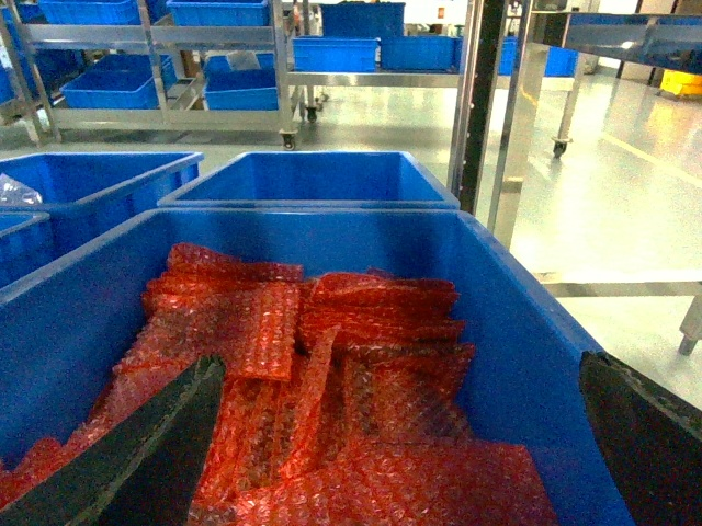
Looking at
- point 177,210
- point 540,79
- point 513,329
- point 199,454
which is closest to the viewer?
point 199,454

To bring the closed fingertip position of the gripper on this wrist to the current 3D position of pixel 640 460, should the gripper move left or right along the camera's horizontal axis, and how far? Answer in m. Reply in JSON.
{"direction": "right", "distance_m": 0.044}

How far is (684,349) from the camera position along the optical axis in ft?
3.18

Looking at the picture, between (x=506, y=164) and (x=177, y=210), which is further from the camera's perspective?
(x=506, y=164)

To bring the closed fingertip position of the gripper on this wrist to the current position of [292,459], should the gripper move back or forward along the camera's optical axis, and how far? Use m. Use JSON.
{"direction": "forward", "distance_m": 0.150}

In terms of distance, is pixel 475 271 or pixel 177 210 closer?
pixel 475 271

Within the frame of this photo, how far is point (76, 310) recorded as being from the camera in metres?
0.32

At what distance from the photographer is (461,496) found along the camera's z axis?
219mm

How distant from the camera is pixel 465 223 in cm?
44.1

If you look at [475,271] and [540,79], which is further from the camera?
[540,79]

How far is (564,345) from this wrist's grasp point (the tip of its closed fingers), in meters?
0.16

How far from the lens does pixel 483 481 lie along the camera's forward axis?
0.755ft

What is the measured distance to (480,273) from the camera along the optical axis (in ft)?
1.22

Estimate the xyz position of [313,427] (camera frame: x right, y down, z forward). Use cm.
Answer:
(-2.9, 9.7, 27.7)

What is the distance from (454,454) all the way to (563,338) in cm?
8.7

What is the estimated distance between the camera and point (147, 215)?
1.481 ft

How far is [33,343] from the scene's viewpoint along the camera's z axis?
28.1 cm

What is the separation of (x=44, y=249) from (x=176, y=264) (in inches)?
5.75

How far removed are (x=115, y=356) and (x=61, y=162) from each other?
2.415 ft

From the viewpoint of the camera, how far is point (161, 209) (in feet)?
1.55

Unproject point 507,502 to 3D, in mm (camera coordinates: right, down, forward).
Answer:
(75, 116, 222)

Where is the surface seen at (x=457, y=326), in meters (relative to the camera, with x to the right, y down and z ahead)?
(0.091, 0.049, 0.404)

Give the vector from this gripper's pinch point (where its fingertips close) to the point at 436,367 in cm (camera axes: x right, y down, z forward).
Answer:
(5.9, 6.0, 28.4)

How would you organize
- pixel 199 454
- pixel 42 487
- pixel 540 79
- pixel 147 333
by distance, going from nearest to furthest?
pixel 42 487 → pixel 199 454 → pixel 147 333 → pixel 540 79

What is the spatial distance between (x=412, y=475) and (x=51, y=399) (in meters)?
0.24

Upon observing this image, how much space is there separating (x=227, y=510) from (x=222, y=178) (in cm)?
58.0

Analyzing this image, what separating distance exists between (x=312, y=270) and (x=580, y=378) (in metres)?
0.41
